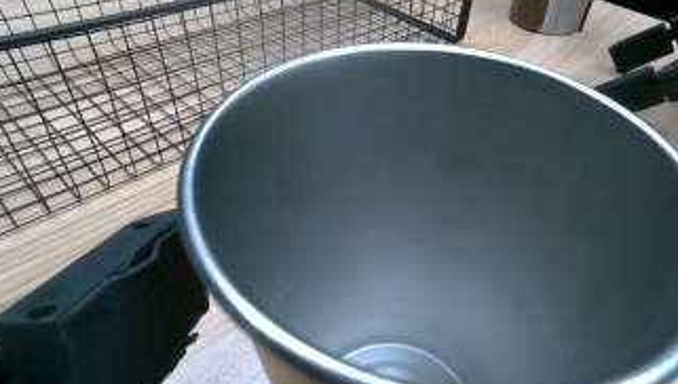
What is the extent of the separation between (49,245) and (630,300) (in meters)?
0.217

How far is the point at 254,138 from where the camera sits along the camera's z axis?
0.086 m

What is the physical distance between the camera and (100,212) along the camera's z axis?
0.727 feet

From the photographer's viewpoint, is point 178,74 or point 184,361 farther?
point 178,74

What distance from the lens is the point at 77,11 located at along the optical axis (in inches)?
15.10

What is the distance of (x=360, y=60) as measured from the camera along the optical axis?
0.102 m

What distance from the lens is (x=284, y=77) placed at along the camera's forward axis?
8.7cm

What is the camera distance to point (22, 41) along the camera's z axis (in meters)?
0.170

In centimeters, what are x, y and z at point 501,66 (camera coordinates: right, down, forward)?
(3.7, -2.8, 10.1)

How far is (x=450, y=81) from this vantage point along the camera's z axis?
0.106 meters

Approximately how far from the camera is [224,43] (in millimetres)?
350

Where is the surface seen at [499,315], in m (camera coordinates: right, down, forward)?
(0.044, 0.034, 0.121)

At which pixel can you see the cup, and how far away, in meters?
(442, 260), 0.129 meters

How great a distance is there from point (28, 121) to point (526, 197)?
0.899 feet

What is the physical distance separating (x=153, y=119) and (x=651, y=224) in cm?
26.0

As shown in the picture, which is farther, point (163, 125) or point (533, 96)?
point (163, 125)

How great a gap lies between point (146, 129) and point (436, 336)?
0.203 meters

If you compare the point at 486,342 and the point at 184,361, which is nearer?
the point at 486,342
